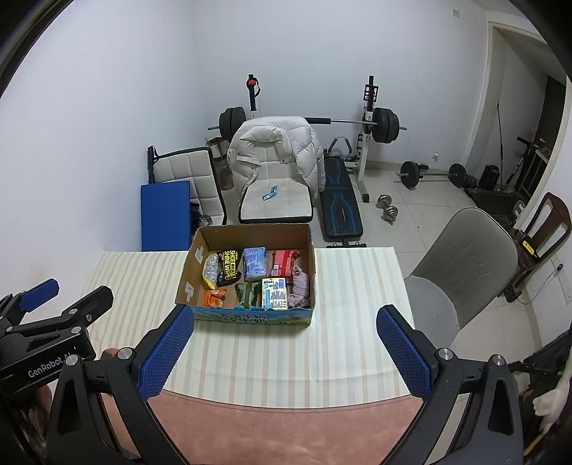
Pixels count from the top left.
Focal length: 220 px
Prompt: Which is farther away in this picture, the spot at (x=195, y=100) or the spot at (x=451, y=191)?
Response: the spot at (x=451, y=191)

Prompt: Which is farther away in this picture, the spot at (x=394, y=273) or the spot at (x=187, y=69)?
Response: the spot at (x=187, y=69)

Prompt: Which is farther away in this picture, the spot at (x=317, y=104) or the spot at (x=258, y=89)?
Response: the spot at (x=317, y=104)

Prompt: How far is the spot at (x=199, y=241) from me, looking through this camera? Give it in feet.
Response: 2.0 feet

Prompt: Find the real distance, not the image one, between the spot at (x=258, y=89) and the spot at (x=199, y=241). Give it in feet.
Response: 4.9 feet

